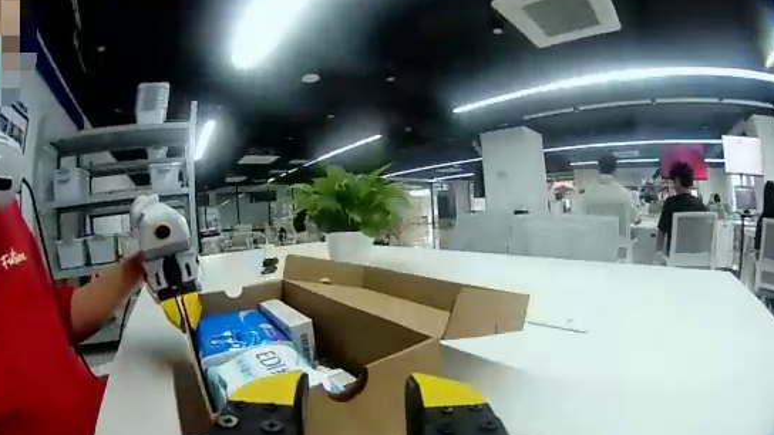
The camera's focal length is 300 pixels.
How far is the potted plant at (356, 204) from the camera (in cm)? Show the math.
Real span ≈ 25.9 cm
Edges: (321, 229), (391, 180)
Span in pixels = √((391 - 321)² + (229 - 180)²) = 85 px
Depth = focal length × real span / span in pixels = 300 × 25.9 / 85 = 91.4 cm
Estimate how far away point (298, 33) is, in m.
2.337
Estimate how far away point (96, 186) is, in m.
2.500
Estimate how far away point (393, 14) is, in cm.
213.4
